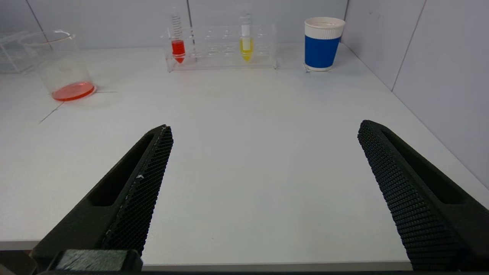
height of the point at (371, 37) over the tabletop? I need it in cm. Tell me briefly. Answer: The point at (371, 37) is 5.8 cm above the tabletop.
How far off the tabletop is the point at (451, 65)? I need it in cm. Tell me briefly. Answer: The point at (451, 65) is 8.8 cm above the tabletop.
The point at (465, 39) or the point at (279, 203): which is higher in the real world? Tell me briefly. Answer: Of the point at (465, 39) and the point at (279, 203), the point at (465, 39) is higher.
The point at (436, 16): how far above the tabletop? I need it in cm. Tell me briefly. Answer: The point at (436, 16) is 13.2 cm above the tabletop.
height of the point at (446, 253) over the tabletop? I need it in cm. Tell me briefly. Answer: Measured up from the tabletop, the point at (446, 253) is at 14.8 cm.
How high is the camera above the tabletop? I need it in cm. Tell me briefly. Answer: The camera is 21.7 cm above the tabletop.
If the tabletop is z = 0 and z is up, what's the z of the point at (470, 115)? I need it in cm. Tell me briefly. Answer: Relative to the tabletop, the height of the point at (470, 115) is 5.2 cm.
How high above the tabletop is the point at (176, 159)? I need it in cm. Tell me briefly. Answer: The point at (176, 159) is 0.0 cm above the tabletop.
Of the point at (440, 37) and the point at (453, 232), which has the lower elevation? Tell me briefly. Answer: The one that's lower is the point at (440, 37).
